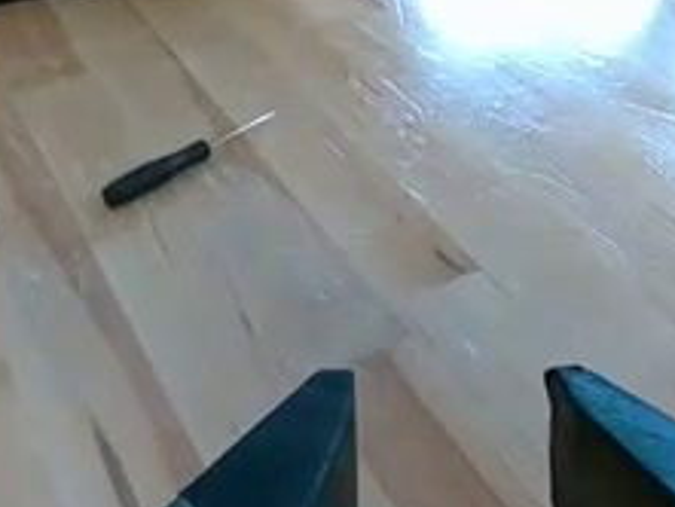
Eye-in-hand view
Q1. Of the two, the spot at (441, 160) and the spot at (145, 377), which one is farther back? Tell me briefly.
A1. The spot at (441, 160) is farther.

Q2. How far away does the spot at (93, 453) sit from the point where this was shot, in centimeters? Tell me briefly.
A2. I'd estimate 31.3 cm.

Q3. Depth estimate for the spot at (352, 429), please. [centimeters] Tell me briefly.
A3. That's 9.6 cm.

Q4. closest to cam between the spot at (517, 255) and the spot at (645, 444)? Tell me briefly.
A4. I'd say the spot at (645, 444).

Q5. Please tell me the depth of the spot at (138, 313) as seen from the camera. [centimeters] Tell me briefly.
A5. Estimated at 36.6 cm.

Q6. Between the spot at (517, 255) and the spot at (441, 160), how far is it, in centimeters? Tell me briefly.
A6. Best guess: 7.4 cm.

